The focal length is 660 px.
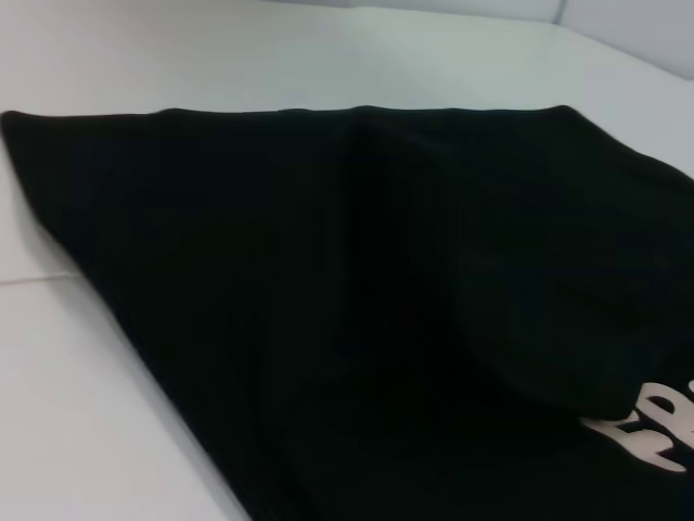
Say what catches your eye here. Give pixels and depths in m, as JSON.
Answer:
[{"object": "letters", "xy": [651, 433], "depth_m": 0.291}, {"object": "shirt", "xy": [325, 304], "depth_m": 0.318}]

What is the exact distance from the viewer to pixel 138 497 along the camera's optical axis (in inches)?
8.74

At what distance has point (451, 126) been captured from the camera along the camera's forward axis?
21.94 inches

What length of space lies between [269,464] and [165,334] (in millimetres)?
79

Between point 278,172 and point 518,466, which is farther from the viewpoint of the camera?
point 278,172

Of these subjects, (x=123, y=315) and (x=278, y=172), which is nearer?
(x=123, y=315)

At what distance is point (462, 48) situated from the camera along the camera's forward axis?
2.615 ft

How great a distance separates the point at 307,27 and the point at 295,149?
0.338 meters

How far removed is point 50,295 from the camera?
0.297 m

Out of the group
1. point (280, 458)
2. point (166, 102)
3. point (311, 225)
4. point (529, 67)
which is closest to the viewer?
point (280, 458)

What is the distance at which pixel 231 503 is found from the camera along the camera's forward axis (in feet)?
0.748

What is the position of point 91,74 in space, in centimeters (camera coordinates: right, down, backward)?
(-18.7, -14.3, -50.3)

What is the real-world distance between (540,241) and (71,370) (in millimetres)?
286

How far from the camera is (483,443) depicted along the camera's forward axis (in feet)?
0.873

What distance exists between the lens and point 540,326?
0.336 metres

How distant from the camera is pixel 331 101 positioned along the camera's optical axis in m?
0.560

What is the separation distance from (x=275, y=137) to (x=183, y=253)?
6.08 inches

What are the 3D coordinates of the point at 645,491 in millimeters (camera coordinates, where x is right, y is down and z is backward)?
(120, 89, -262)
